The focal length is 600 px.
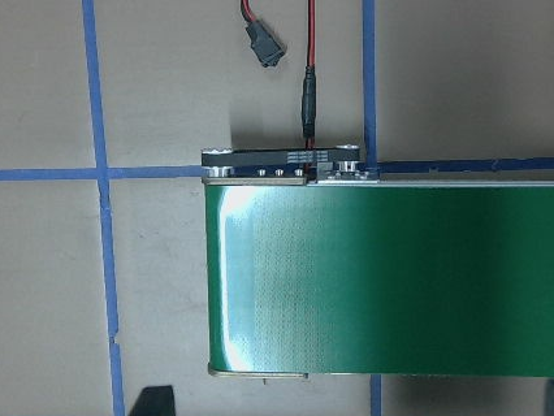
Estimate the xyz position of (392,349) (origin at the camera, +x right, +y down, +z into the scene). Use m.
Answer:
(0.089, 0.109, 0.469)

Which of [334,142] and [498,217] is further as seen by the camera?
[334,142]

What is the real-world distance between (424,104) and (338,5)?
0.110 metres

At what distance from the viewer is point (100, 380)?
0.583 metres

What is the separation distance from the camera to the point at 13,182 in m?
0.557

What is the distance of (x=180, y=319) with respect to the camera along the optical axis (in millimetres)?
563

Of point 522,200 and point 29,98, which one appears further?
point 29,98

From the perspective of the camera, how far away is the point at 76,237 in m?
0.560

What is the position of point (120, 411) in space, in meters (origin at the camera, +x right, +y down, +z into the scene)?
(-0.147, 0.191, 0.586)

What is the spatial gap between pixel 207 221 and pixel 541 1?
326 millimetres

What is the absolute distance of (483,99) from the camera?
498 mm

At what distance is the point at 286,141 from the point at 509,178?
19.4 cm

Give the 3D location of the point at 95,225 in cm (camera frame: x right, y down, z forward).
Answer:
(-16.4, 1.5, 55.6)

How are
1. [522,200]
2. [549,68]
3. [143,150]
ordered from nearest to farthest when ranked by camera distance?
[522,200] < [549,68] < [143,150]

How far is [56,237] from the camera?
562 mm

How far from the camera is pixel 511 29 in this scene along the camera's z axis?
48.6 centimetres

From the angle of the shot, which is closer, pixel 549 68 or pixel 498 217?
pixel 498 217

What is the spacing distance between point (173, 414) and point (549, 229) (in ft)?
1.215

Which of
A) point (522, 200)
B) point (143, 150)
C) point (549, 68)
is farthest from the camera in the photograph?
point (143, 150)

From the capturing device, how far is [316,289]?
1.537 ft

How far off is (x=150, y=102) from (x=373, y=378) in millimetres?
319

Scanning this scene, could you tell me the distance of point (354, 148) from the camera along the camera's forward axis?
477mm

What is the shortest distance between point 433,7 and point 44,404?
509 mm
